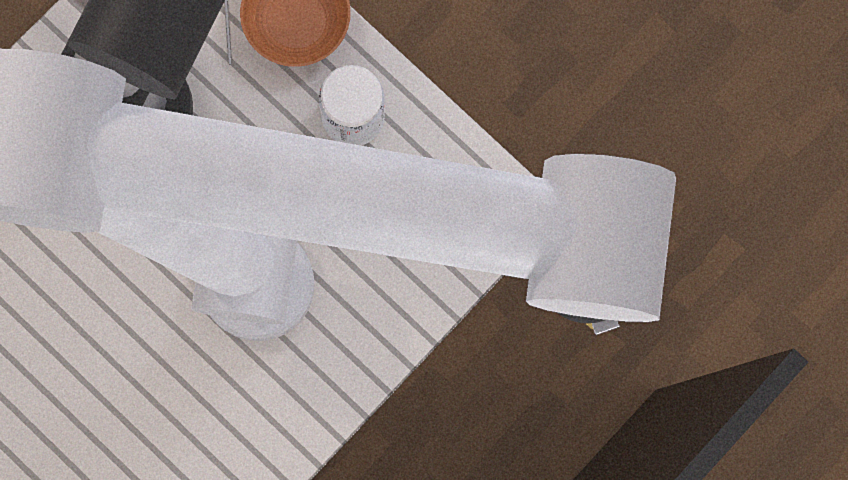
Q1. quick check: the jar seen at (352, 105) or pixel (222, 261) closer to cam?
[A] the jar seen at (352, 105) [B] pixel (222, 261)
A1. B

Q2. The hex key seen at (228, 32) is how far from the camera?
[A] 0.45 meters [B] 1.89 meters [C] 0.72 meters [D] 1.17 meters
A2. B

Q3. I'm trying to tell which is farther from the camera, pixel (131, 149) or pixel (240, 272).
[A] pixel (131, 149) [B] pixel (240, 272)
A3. B

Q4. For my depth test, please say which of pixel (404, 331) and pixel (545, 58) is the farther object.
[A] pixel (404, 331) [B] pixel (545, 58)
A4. B

